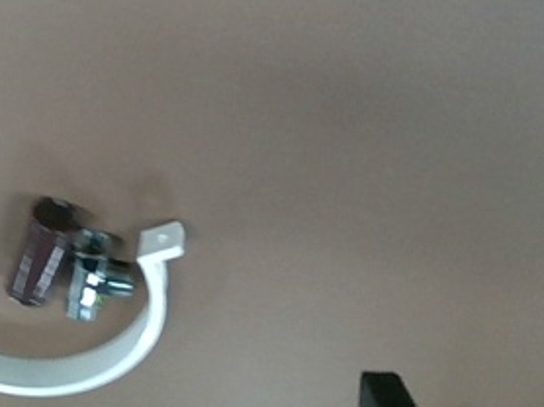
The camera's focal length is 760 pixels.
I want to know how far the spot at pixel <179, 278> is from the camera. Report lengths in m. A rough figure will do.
The depth of the spot at pixel <179, 278> is 0.48 metres.
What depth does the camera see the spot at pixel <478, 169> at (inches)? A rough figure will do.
From the viewpoint of this photo, the spot at pixel <478, 169> is 18 inches away.
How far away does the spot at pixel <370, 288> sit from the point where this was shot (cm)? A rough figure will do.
Measured from the camera, the spot at pixel <370, 288> is 51 centimetres away.
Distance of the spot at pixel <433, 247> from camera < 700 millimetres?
yes
